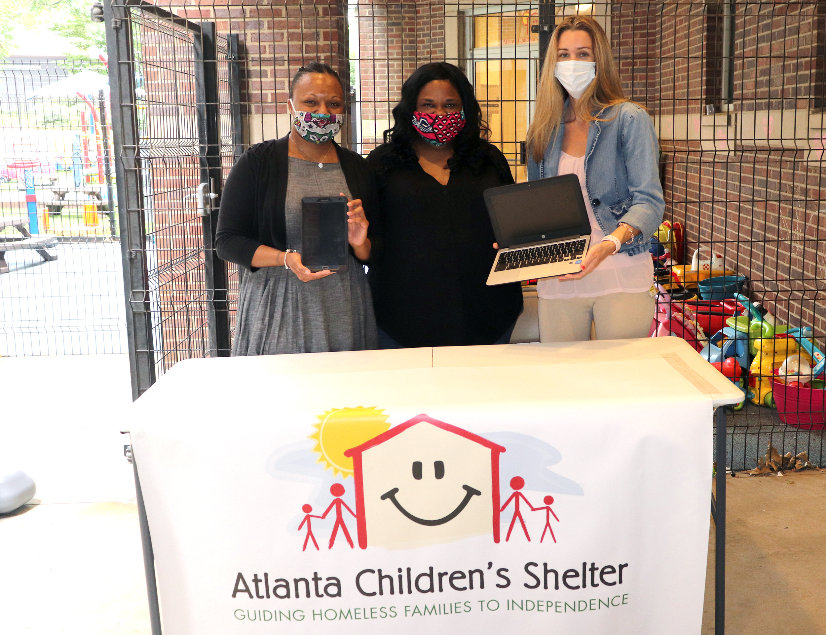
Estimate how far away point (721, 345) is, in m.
3.986
